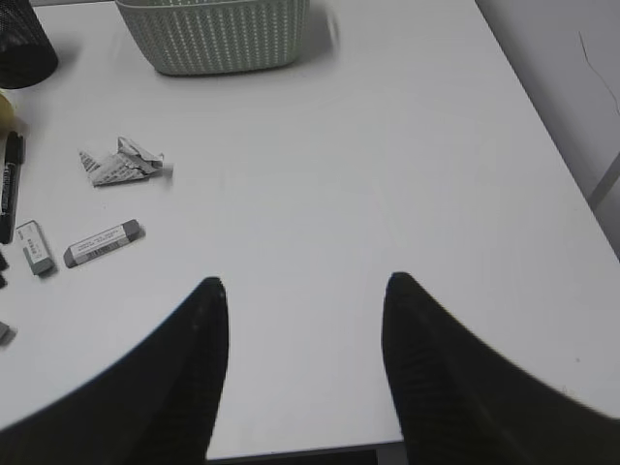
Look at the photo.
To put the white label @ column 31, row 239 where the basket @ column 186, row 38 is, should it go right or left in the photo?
Right.
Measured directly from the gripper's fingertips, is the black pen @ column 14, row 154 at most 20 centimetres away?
No.
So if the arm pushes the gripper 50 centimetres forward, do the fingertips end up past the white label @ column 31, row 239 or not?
Yes.
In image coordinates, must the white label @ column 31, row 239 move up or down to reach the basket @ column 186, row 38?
Up.
